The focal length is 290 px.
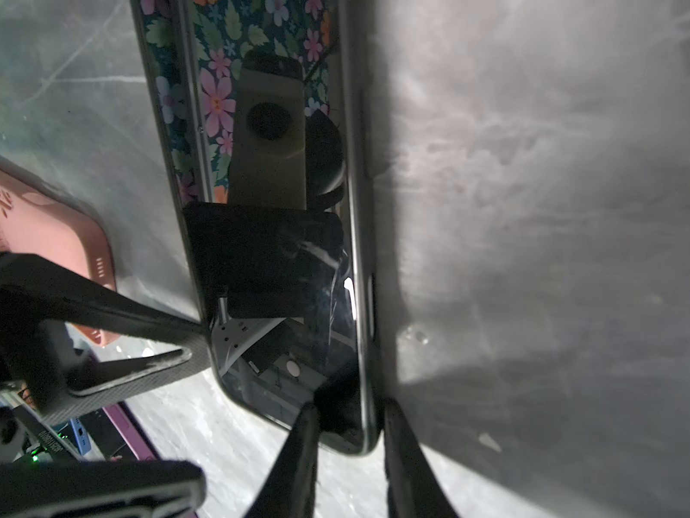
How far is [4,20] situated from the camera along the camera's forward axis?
0.14m

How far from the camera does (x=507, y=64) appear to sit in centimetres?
5.6

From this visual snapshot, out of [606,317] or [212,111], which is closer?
[606,317]

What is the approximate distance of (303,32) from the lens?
0.07 metres

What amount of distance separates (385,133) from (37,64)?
17.6 centimetres

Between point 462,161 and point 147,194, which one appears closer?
point 462,161

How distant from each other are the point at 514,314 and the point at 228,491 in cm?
18.8

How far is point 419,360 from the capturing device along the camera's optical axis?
0.282 feet

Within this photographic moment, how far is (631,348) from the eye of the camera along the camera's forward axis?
0.06 metres

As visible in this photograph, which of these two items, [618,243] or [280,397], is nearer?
[618,243]

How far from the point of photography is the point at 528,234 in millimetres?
63

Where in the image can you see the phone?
[274, 269]

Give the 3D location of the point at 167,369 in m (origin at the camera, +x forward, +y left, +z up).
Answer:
(0.119, 0.072, -0.042)

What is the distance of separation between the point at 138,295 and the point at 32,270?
5.4 cm

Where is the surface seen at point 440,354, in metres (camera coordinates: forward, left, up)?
(0.082, -0.027, -0.025)

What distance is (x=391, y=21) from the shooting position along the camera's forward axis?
0.206 ft

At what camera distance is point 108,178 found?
0.443 feet
